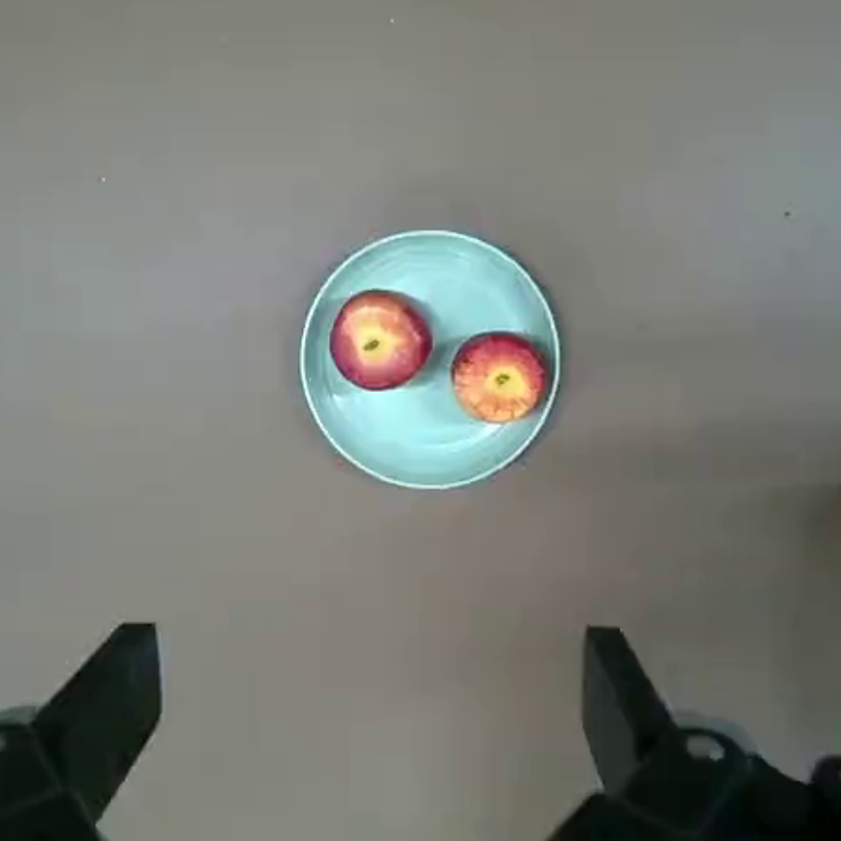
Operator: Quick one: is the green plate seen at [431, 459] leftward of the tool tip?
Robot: no
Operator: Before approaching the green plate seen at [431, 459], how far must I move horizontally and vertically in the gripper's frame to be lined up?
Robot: It's 1.6cm right and 5.0cm down.
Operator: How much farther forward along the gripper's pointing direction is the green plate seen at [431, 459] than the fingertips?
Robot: Around 42.4cm to go.
